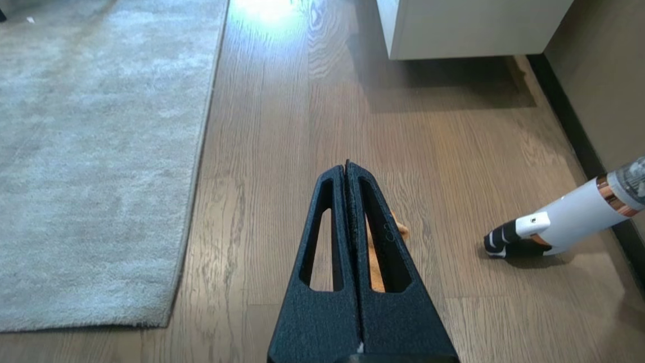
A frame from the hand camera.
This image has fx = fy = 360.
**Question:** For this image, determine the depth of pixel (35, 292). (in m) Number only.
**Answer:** 0.684

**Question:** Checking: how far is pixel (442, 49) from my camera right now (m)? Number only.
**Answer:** 0.877

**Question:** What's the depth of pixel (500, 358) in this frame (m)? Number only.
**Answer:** 0.631

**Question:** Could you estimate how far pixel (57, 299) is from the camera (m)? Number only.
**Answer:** 0.676

